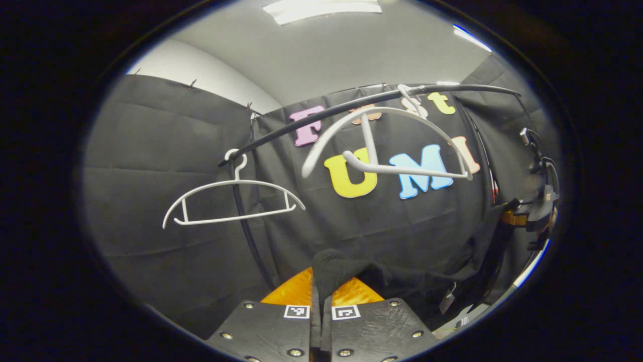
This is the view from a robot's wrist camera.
in the picture how much farther away point (339,170) is than point (201,256) -> 44.9 centimeters
Say whether point (422,167) sits closer to the lens than point (373,116) does. (Y/N) -> Y
Point (332,87) is how far from the camera? -> 234.9 centimeters
What's the camera depth reading for point (348,100)? -> 108.3 centimeters
